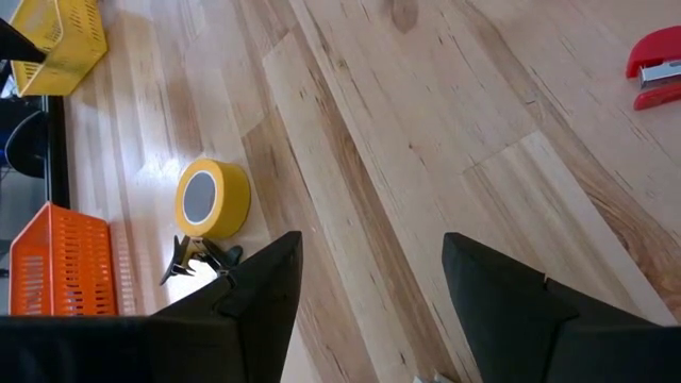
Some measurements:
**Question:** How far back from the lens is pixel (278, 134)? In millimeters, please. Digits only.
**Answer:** 259

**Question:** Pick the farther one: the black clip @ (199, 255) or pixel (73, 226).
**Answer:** pixel (73, 226)

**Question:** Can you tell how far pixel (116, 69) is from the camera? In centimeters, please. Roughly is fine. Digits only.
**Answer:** 44

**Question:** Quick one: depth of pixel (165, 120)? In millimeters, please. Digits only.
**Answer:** 353

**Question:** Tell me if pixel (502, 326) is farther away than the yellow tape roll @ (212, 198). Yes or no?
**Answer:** No

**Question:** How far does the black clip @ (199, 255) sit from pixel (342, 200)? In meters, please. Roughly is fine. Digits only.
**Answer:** 0.13

